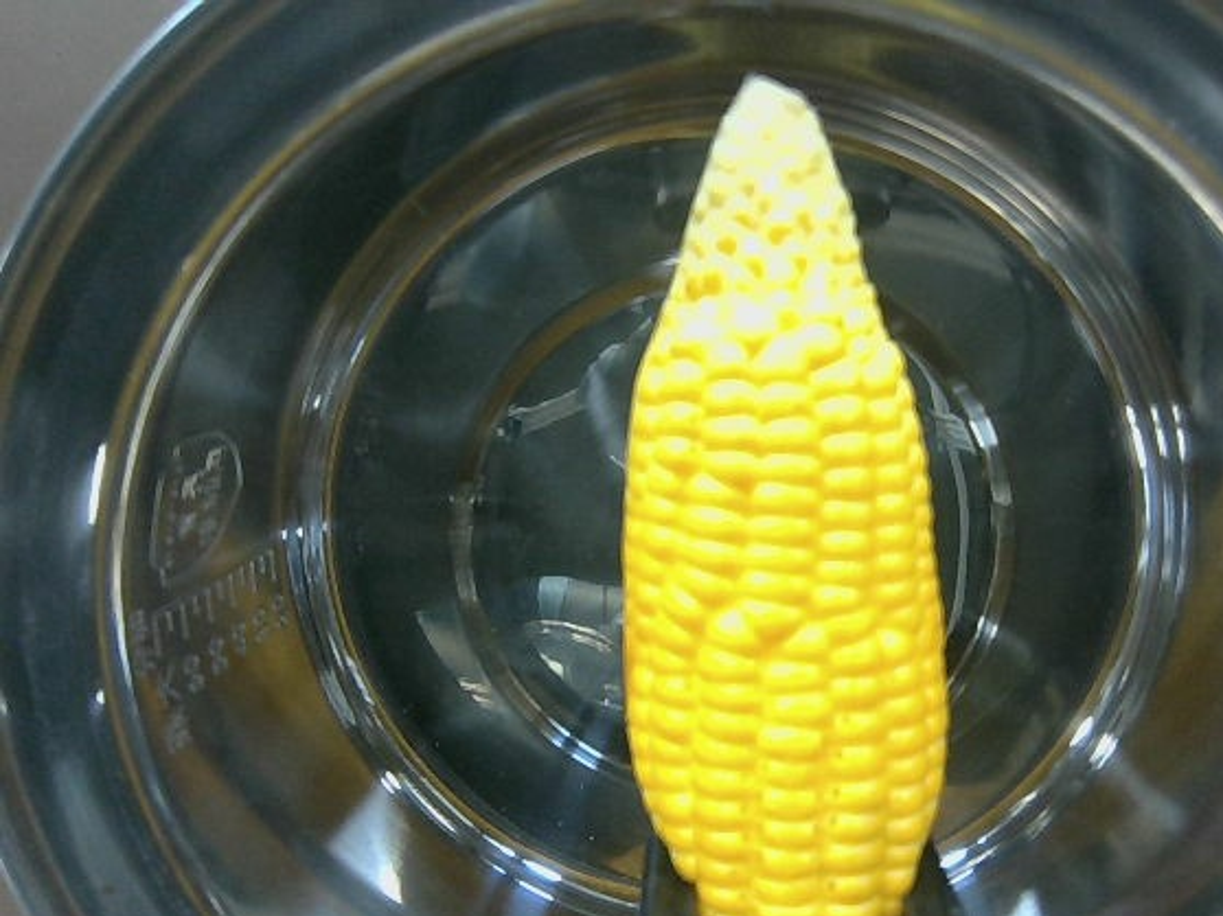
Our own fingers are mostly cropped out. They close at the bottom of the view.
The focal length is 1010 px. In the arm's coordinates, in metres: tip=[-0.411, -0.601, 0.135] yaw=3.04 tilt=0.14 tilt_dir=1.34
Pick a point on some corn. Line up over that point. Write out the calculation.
Corn: at (781, 586)
Going straight down, the gripper lands at: (785, 893)
Error right in the image ~ -0.003 m
Error up in the image ~ 0.058 m
Image right, in the arm's axes = (cos(yaw), sin(yaw)) = (cos(3.04), sin(3.04)) = (-0.995, 0.101)
Image up, in the arm's axes = (-sin(yaw), cos(yaw)) = (-0.101, -0.995)
Move = error right * image right + error up * image up = -0.003 * (-0.995, 0.101) + 0.058 * (-0.101, -0.995) = (-0.003, -0.058) m
Goal = tip + move = (-0.411, -0.601) + (-0.003, -0.058) = (-0.414, -0.659) m
Length of the move = sqrt((-0.003)**2 + (-0.058)**2) = 0.058 m
Lined up before moving (within 0.02 m)? 0.058 >= 0.02, so no
